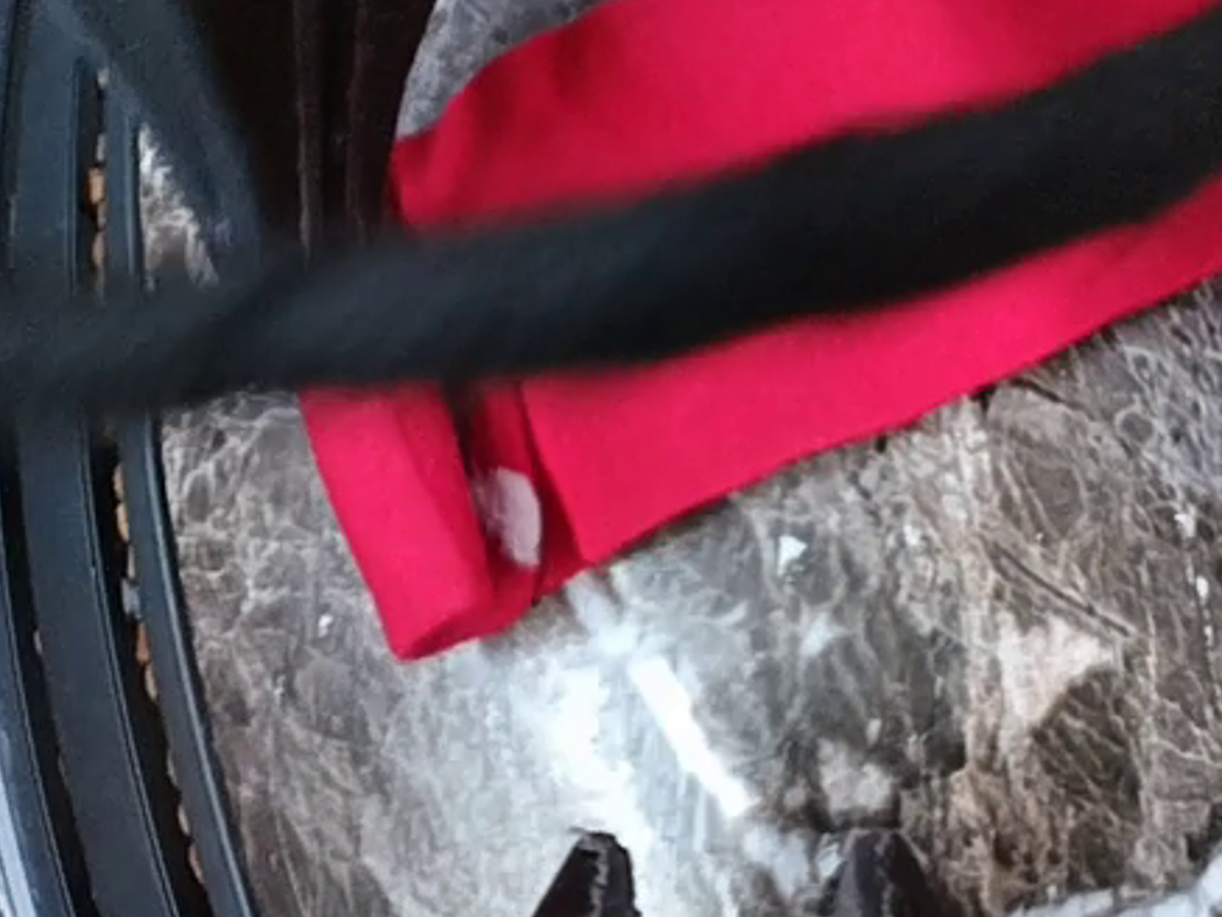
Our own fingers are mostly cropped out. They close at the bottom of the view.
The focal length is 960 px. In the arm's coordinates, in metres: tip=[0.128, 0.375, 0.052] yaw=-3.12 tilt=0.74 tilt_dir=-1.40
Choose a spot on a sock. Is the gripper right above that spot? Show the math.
Sock: at (845, 51)
Where the gripper would land: (786, 808)
Gap right in the image ≈ 0.010 m
Gap up in the image ≈ 0.106 m
Image right, in the arm's axes = (cos(yaw), sin(yaw)) = (cos(-3.12), sin(-3.12)) = (-1.000, -0.022)
Image up, in the arm's axes = (-sin(yaw), cos(yaw)) = (0.022, -1.000)
Move = gap right × image right + gap up × image up = 0.010 × (-1.000, -0.022) + 0.106 × (0.022, -1.000) = (-0.008, -0.106) m
Goal = tip + move = (0.128, 0.375) + (-0.008, -0.106) = (0.120, 0.269) m
Length of the move = √((-0.008)² + (-0.106)²) = 0.106 m
Lined up (within 0.02 m)? 0.106 ≥ 0.02, so no
